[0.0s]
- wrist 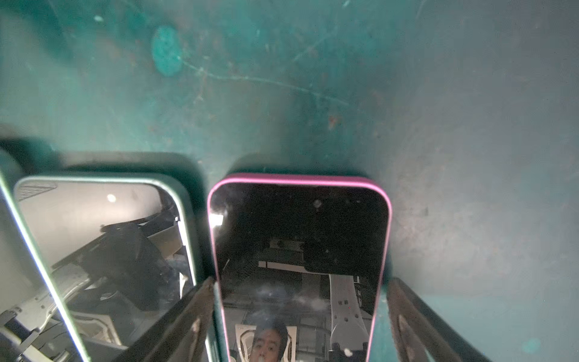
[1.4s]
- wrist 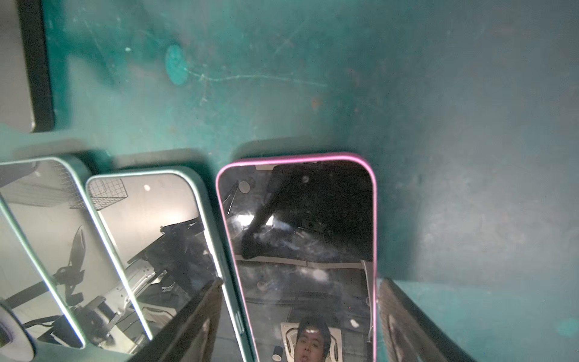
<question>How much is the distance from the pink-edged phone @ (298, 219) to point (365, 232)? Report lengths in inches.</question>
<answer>That's roughly 1.2 inches.</answer>
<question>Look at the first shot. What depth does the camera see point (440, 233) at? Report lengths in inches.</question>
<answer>3.4 inches, roughly.</answer>
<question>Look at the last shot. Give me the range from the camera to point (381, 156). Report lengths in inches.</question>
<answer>That's 3.4 inches.</answer>
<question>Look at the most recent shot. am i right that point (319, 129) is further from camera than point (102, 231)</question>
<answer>no</answer>
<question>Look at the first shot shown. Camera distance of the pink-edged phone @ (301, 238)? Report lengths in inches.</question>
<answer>3.3 inches, roughly.</answer>
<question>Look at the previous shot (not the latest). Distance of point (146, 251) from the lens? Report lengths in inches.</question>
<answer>Depth: 3.6 inches.</answer>
